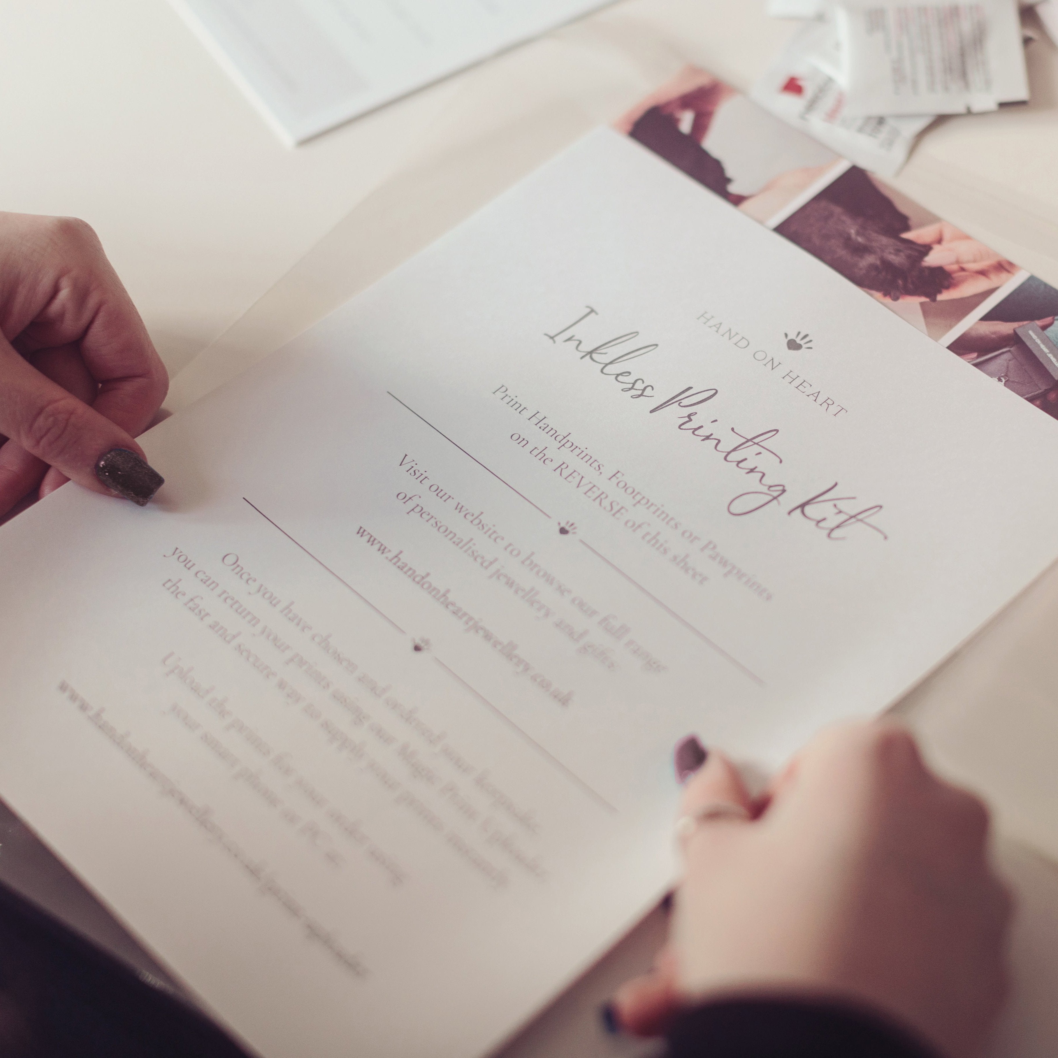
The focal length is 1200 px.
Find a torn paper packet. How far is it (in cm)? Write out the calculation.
Pixel: (826, 105)
Edges: (776, 60), (902, 164)
Apparent size = √((902 − 776)² + (164 − 60)²) = 163 px
Real size ≈ 5.5 cm
Depth = focal length × real size / apparent size = 1200 × 5.5 / 163 = 40.5 cm
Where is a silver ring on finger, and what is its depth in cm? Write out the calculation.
Pixel: (710, 817)
Edges: (673, 827), (746, 807)
Apparent size = √((746 − 673)² + (827 − 807)²) = 76 px
Real size ≈ 1.8 cm
Depth = focal length × real size / apparent size = 1200 × 1.8 / 76 = 28.4 cm
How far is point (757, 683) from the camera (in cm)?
31.0
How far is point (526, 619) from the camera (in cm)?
31.7
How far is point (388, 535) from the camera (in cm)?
33.1
